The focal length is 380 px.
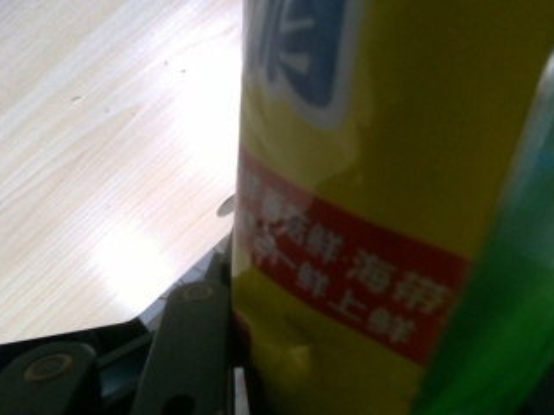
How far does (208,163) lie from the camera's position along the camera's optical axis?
39.4 cm

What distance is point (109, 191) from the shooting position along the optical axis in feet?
1.039

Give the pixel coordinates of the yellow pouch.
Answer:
(373,199)

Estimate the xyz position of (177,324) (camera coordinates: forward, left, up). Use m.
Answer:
(0.073, 0.019, -0.023)

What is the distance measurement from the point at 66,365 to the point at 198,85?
0.257 m

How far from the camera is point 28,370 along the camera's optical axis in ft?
0.203

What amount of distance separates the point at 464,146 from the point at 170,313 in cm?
6.2

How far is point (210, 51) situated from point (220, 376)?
253 millimetres

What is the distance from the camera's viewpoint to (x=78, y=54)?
0.668 ft

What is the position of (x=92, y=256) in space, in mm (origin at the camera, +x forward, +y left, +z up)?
(377, 183, -49)

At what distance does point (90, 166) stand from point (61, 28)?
0.371 feet

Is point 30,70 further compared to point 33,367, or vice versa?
point 30,70

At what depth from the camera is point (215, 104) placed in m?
0.324

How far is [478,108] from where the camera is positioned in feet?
0.145

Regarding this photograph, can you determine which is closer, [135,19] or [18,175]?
[135,19]

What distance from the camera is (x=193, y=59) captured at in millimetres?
264

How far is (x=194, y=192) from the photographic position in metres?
0.421

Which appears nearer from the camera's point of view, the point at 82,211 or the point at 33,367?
the point at 33,367
